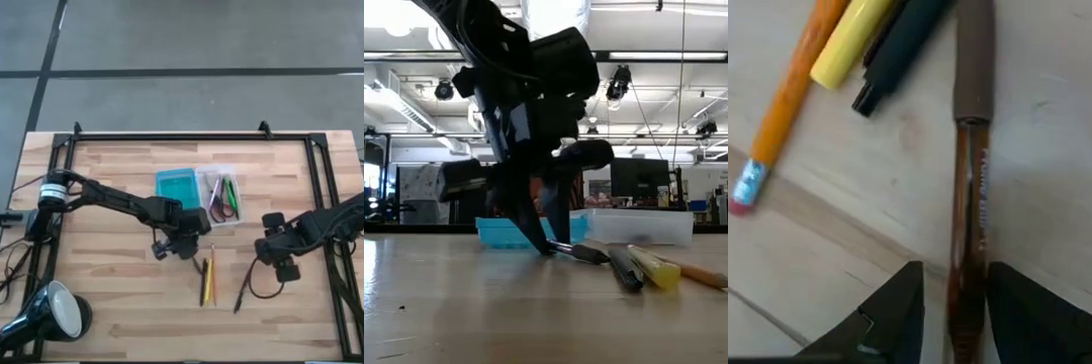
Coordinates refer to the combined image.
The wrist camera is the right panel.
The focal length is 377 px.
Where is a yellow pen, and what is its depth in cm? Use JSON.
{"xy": [852, 42], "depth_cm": 11.1}
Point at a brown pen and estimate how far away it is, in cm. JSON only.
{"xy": [971, 198], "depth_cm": 10.5}
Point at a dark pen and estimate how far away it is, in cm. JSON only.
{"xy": [901, 52], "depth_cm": 10.9}
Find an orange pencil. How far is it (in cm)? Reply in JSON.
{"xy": [786, 99], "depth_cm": 11.7}
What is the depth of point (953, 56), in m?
0.110
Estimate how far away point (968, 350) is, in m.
0.106
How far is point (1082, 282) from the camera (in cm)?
10.7
